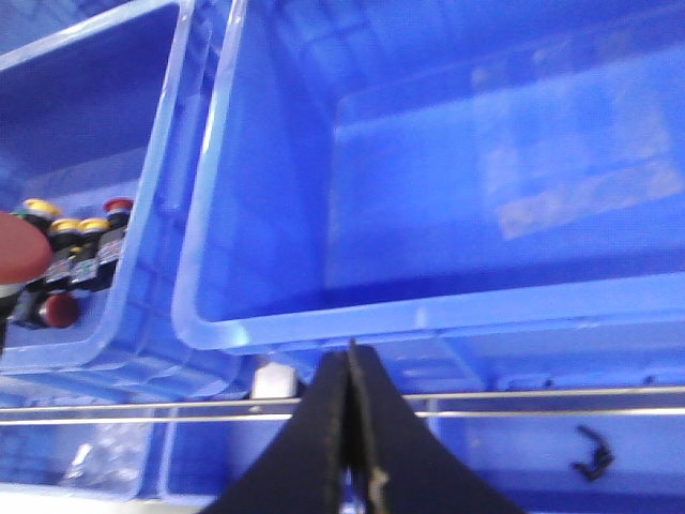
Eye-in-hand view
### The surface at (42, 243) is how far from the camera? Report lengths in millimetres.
about 202 mm

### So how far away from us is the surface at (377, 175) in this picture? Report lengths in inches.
about 19 in

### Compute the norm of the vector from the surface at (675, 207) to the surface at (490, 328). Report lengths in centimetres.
about 23 cm

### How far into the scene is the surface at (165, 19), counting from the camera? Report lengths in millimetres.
about 477 mm

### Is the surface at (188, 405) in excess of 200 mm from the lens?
yes

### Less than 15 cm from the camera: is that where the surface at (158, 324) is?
no

